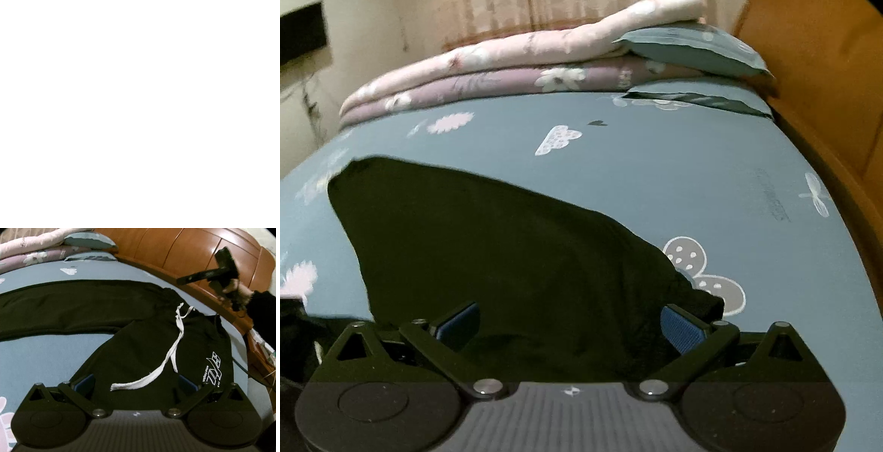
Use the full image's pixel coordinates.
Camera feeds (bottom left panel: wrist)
<question>Of the two, the spot at pixel (214, 311) and the white drawstring near (172, 352), which is closest to the camera? Answer in a sentence.</question>
<answer>Of the spot at pixel (214, 311) and the white drawstring near (172, 352), nearest the camera position is the white drawstring near (172, 352).</answer>
<question>How much greater is the camera distance to the spot at pixel (144, 295) than to the blue patterned bed sheet near (43, 353)? Answer in a sentence.</question>
<answer>The distance from the camera to the spot at pixel (144, 295) minus the distance to the blue patterned bed sheet near (43, 353) comes out to 22 centimetres.</answer>
<question>Measure the straight-line distance from the white drawstring near (172, 352) to the blue patterned bed sheet near (43, 353). Answer in a sentence.</question>
<answer>The actual distance between the white drawstring near (172, 352) and the blue patterned bed sheet near (43, 353) is close to 21 centimetres.</answer>
<question>farther from camera: the white printed logo near (214, 367) than the wooden headboard near (181, 253)? Yes or no?</question>
<answer>no</answer>
<question>Compute the depth of the spot at pixel (35, 343) in camera coordinates. Answer in a sentence.</question>
<answer>Looking through the camera, the spot at pixel (35, 343) is about 15 centimetres away.</answer>
